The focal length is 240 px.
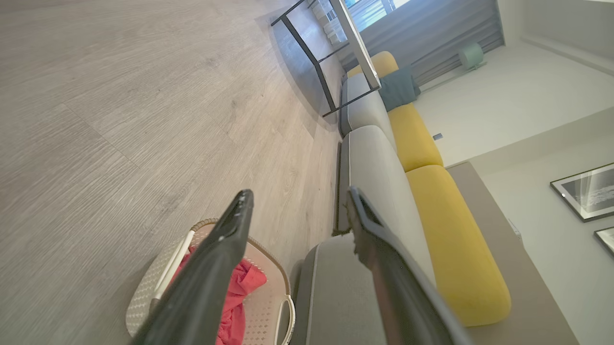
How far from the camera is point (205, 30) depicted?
911mm

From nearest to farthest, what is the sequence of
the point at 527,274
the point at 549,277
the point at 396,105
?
the point at 527,274 < the point at 549,277 < the point at 396,105

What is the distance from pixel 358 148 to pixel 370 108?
0.555 m

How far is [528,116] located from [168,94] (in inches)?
119.35

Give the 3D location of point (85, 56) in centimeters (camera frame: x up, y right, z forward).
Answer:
(23.9, -48.8, 49.7)

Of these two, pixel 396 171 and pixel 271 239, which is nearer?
pixel 271 239

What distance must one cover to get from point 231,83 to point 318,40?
2.226m

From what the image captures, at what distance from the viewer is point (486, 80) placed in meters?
3.004

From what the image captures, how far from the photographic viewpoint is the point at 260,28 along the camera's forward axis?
141.4 centimetres

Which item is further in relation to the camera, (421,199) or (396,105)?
(396,105)

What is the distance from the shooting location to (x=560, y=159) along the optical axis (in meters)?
2.075

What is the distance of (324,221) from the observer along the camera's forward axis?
1.161 metres

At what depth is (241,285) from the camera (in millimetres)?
502

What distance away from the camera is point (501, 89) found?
8.931 ft

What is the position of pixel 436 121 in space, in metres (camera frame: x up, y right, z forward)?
(0.540, 1.662, 2.937)

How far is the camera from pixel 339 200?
1368 mm

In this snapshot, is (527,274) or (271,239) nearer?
(271,239)

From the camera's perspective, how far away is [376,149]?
152.1cm

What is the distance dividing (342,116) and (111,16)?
1.773 m

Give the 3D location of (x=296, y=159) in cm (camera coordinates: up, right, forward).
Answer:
(2.4, -4.3, 116.7)

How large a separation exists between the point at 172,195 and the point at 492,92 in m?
3.554

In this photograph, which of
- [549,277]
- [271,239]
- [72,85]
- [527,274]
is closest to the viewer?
[72,85]

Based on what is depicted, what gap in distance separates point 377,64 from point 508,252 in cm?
239.0
